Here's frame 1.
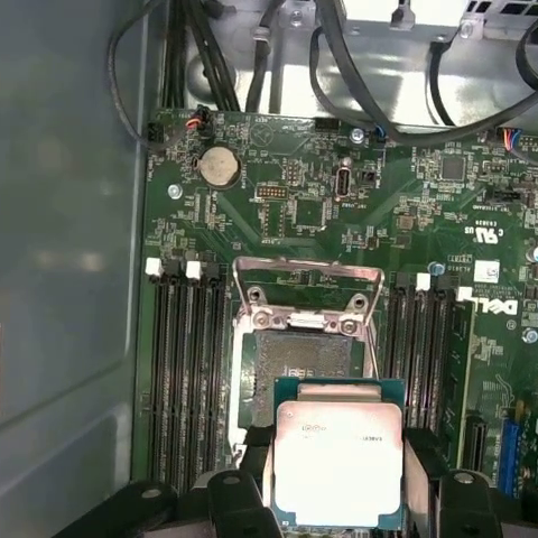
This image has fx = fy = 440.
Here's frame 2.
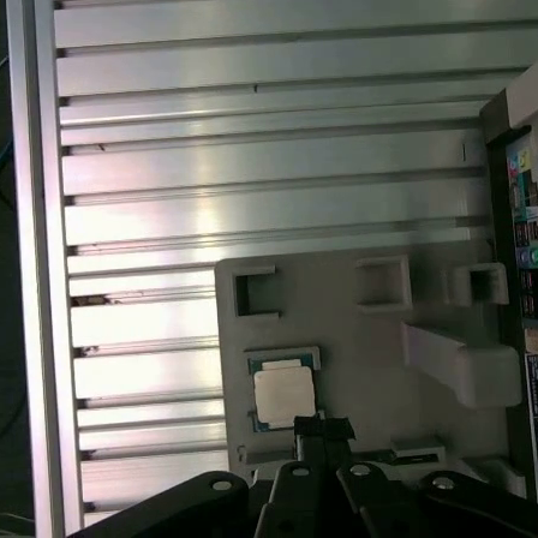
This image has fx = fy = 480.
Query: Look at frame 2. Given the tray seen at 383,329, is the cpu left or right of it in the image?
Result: Left.
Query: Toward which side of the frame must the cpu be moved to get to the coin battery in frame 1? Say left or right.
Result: Left.
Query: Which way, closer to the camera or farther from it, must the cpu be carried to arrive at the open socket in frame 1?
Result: Farther.
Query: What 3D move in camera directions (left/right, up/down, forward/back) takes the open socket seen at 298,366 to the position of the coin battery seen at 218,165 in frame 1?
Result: Left by 42 millimeters / up by 107 millimeters / back by 5 millimeters.
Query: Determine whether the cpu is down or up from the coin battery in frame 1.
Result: Down.
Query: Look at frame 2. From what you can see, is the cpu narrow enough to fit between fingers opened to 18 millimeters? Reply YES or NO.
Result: NO.
